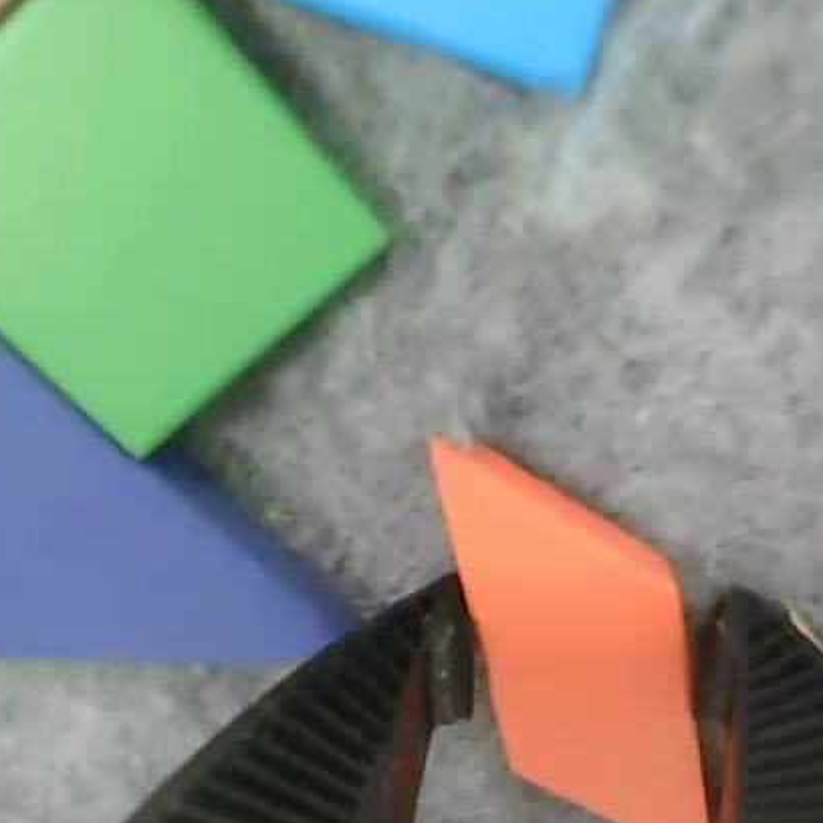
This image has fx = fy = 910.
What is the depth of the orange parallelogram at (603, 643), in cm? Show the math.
Physical span ~ 2.6 cm
Edges: (488, 673), (685, 622)
Span in the image = sqrt((685 - 488)**2 + (673 - 622)**2) = 203 px
Distance from the camera = focal length * physical span / span in the image = 910 * 2.6 / 203 = 11.7 cm
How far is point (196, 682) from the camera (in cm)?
12.1
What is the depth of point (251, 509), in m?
0.111
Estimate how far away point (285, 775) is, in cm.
8.9
